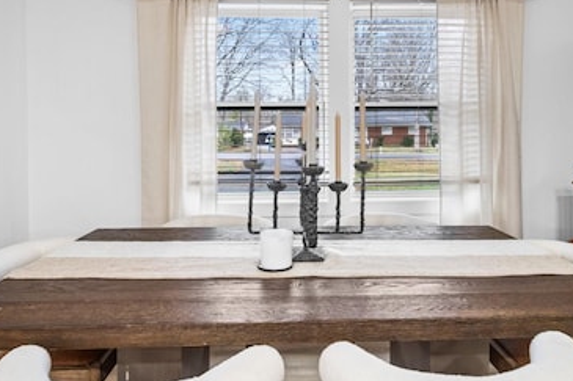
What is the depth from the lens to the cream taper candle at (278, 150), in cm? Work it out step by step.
Edges: (278, 111), (277, 181)
Actual size parallel to the image plane ≈ 25.8 cm
Size in pixels = sqrt((278 - 277)^2 + (181 - 111)^2) = 70 px
Focal length ≈ 490 px
Depth = focal length * actual size / size in pixels = 490 * 25.8 / 70 = 180.6 cm
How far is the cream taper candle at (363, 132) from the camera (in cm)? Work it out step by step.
Edges: (362, 94), (363, 161)
Actual size parallel to the image plane ≈ 24.7 cm
Size in pixels = sqrt((363 - 362)^2 + (161 - 94)^2) = 67 px
Depth = focal length * actual size / size in pixels = 490 * 24.7 / 67 = 180.6 cm
